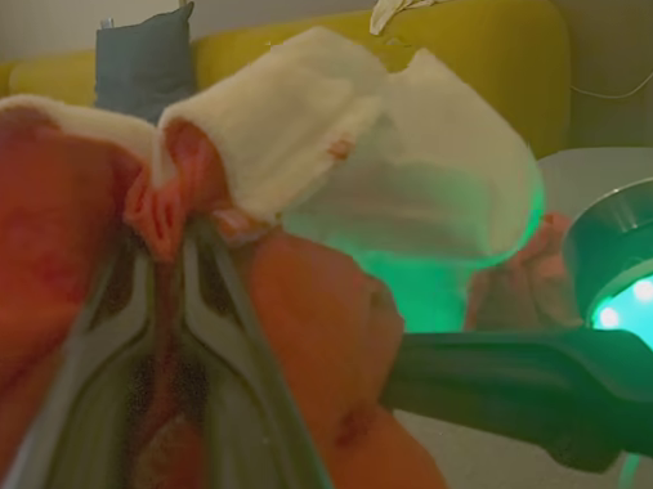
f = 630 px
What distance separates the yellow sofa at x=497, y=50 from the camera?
1359 millimetres.

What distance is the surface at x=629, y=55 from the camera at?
1442 millimetres.

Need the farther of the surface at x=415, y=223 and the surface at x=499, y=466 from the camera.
The surface at x=499, y=466.

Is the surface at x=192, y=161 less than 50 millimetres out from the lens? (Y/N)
N.

